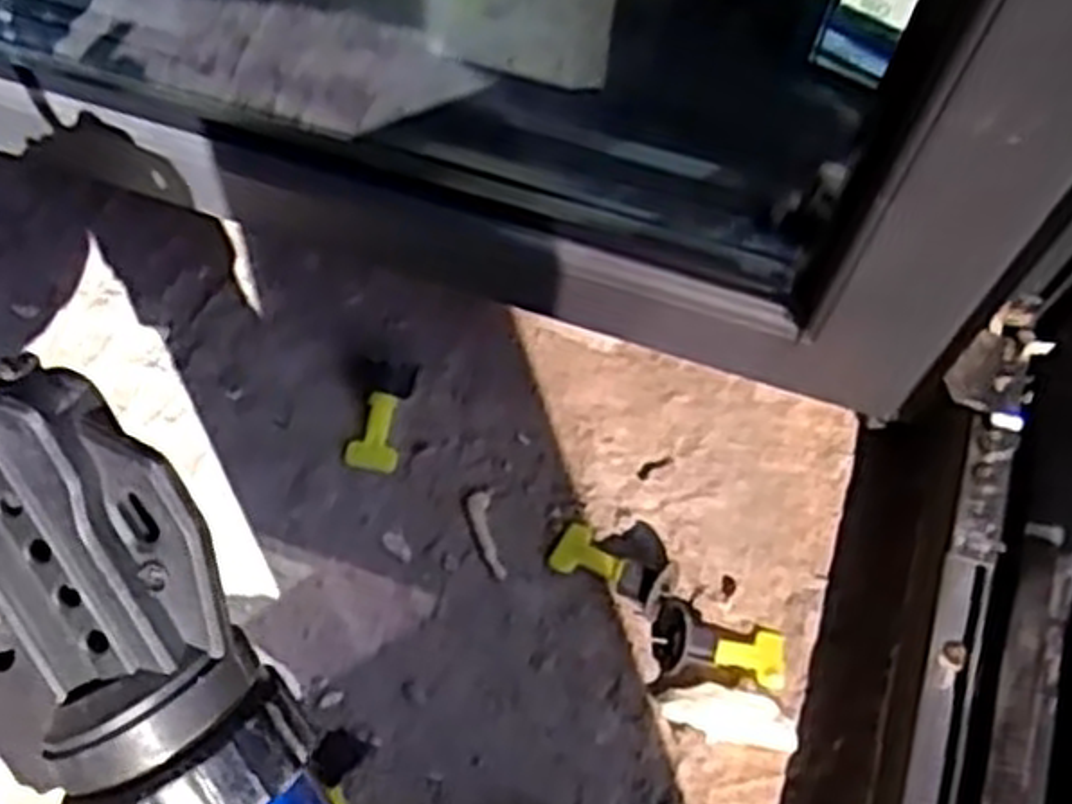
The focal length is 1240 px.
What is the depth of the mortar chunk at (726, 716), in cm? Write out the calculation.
Endpoints: (654, 703), (796, 729)
Actual span: about 6.8 cm
Span in pixels = sqrt((796 - 654)^2 + (729 - 703)^2) = 144 px
Depth = focal length * actual span / span in pixels = 1240 * 6.8 / 144 = 58.6 cm
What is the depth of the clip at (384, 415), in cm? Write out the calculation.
Endpoints: (389, 359), (366, 473)
Actual span: about 6.2 cm
Span in pixels = sqrt((389 - 366)^2 + (473 - 359)^2) = 116 px
Depth = focal length * actual span / span in pixels = 1240 * 6.2 / 116 = 66.3 cm
